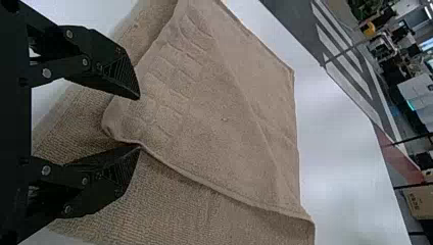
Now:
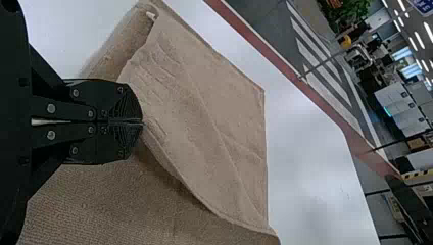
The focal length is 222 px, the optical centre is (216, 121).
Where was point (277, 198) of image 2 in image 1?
[309, 187]
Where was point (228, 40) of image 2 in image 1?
[257, 17]
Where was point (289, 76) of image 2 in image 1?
hidden
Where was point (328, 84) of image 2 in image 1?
[348, 74]
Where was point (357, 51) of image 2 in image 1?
[382, 40]
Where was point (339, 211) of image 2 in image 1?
[370, 205]
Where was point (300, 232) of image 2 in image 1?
[332, 224]
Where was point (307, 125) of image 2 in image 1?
[337, 112]
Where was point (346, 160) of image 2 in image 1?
[375, 152]
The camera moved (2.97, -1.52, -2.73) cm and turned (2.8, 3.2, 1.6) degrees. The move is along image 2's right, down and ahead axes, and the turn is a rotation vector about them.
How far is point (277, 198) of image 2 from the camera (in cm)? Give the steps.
In image 1: (309, 187)
Lens distortion: small
Without the rotation = (309, 187) rotated by (-2.8, -3.2, -1.6) degrees = (298, 195)
Disparity in x = 298 − 277 = 21 px
Pixels from centre = 298 − 216 = 82 px
Depth = (focal length × move right − pixels from centre × move ahead) / disparity = (222 × 2.97 − 82 × (-2.73)) / 21 = (659.34 − (-223.86)) / 21 = 883.2 / 21 = 42.1 cm
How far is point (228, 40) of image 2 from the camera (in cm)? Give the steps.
In image 1: (257, 17)
Lens distortion: small
Without the rotation = (257, 17) rotated by (-2.8, -3.2, -1.6) degrees = (241, 30)
Disparity in x = 241 − 228 = 13 px
Pixels from centre = 241 − 216 = 25 px
Depth = (focal length × move right − pixels from centre × move ahead) / disparity = (222 × 2.97 − 25 × (-2.73)) / 13 = (659.34 − (-68.25)) / 13 = 727.59 / 13 = 56.0 cm
